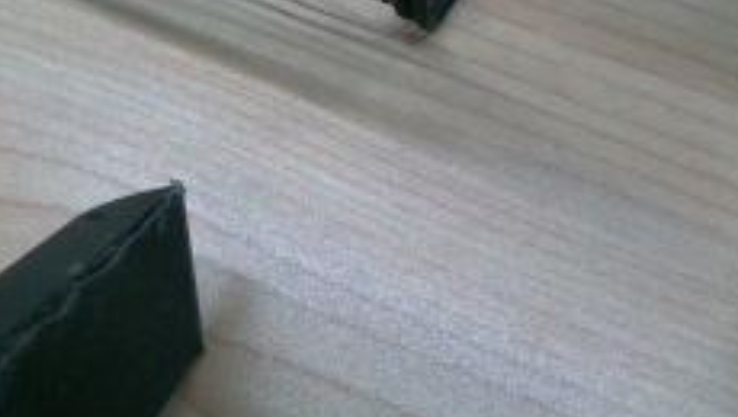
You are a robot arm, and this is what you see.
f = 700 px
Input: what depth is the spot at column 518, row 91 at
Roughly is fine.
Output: approx. 11 cm
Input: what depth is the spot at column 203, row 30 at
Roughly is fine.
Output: approx. 12 cm
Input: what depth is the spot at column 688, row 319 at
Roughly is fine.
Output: approx. 9 cm
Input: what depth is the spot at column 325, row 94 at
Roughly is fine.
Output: approx. 12 cm
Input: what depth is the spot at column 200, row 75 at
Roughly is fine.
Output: approx. 12 cm
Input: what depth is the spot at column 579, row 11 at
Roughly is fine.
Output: approx. 12 cm
